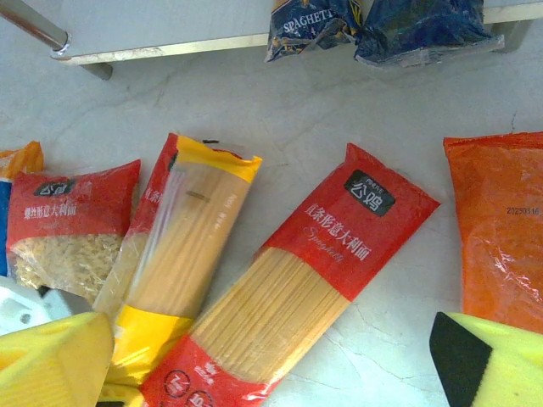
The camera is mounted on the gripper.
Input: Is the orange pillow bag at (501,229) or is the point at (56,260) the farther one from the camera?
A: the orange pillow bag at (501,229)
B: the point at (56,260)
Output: B
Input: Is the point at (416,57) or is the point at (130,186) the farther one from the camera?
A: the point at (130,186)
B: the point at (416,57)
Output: A
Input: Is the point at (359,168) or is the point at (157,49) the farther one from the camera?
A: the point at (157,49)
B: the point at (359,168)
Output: A
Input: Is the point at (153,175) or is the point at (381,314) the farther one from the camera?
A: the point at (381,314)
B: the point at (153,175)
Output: B
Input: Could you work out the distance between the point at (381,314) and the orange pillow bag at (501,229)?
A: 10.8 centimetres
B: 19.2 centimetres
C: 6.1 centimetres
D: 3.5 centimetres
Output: A
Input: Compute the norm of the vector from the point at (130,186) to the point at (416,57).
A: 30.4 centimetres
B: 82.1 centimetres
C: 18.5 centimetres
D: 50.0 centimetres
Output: A
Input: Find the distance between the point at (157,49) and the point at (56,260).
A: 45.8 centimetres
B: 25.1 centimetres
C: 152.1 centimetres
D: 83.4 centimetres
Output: B
